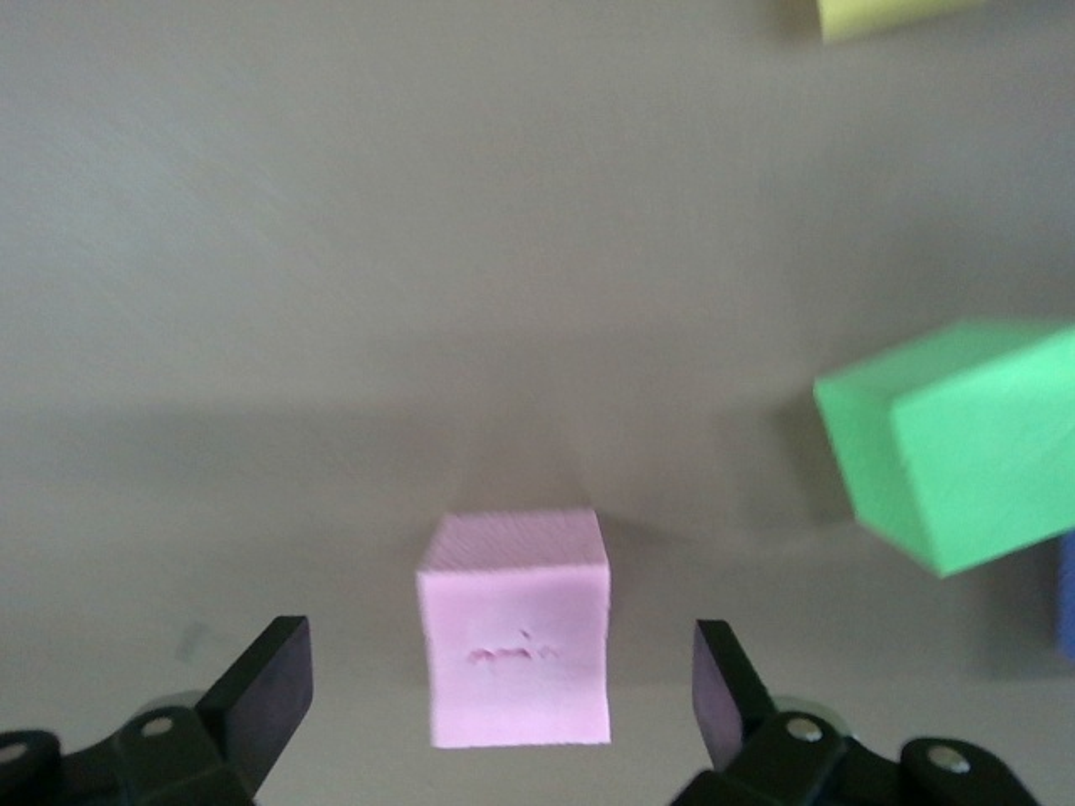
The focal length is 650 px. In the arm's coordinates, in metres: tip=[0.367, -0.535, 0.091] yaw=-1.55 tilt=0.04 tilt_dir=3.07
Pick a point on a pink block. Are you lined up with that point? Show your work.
Pink block: pixel (513, 583)
Spot straight below the gripper: (510, 590)
Gap right in the image ~ 0.001 m
Gap up in the image ~ 0.002 m
Image right, in the arm's axes = (cos(yaw), sin(yaw)) = (cos(-1.55), sin(-1.55)) = (0.021, -1.000)
Image up, in the arm's axes = (-sin(yaw), cos(yaw)) = (1.000, 0.021)
Move = gap right * image right + gap up * image up = 0.001 * (0.021, -1.000) + 0.002 * (1.000, 0.021) = (0.002, -0.001) m
Target = tip + move = (0.367, -0.535) + (0.002, -0.001) = (0.369, -0.536) m
Length of the move = sqrt(0.002**2 + (-0.001)**2) = 0.002 m
Lined up (within 0.02 m)? 0.002 < 0.02, so yes
